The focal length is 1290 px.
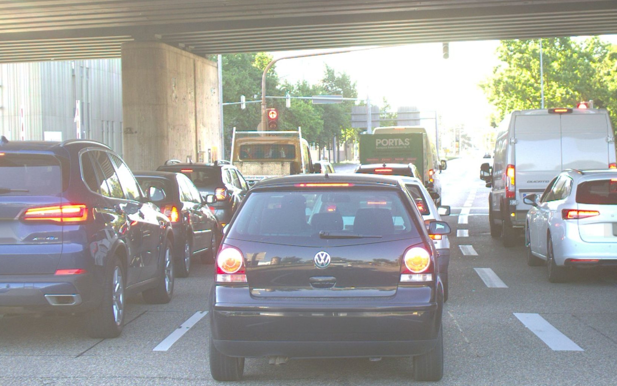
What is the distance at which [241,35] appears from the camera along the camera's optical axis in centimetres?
3656

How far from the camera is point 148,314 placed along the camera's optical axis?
1335 centimetres

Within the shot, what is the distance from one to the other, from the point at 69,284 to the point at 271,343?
2.58m

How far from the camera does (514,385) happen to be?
8.96m

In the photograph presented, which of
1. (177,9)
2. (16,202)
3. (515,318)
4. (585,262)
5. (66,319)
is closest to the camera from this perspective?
(16,202)

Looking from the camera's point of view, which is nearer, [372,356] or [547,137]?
[372,356]

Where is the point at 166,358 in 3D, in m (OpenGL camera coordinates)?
(-1.13, -1.30, -10.26)

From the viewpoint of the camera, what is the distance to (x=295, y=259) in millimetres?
8517

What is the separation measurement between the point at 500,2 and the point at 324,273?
22588 millimetres

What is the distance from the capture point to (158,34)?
115ft

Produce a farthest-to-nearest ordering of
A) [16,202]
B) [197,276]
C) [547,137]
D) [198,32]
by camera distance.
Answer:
[198,32] → [547,137] → [197,276] → [16,202]

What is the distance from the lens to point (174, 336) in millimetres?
11517

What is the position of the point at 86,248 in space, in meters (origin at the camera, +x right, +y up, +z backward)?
(-1.81, -0.45, -10.54)

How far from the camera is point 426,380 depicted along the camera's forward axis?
8.80 metres

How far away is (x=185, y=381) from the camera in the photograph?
9.14 meters

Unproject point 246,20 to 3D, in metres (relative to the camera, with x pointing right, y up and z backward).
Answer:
(-1.67, 4.59, -34.60)

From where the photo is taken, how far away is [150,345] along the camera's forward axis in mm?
11024

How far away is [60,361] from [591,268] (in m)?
8.03

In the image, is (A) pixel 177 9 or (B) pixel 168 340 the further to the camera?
(A) pixel 177 9

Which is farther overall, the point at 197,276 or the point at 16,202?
the point at 197,276

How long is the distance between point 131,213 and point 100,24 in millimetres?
21870

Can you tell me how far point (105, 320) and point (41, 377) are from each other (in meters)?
1.70

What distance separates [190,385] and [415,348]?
167 cm
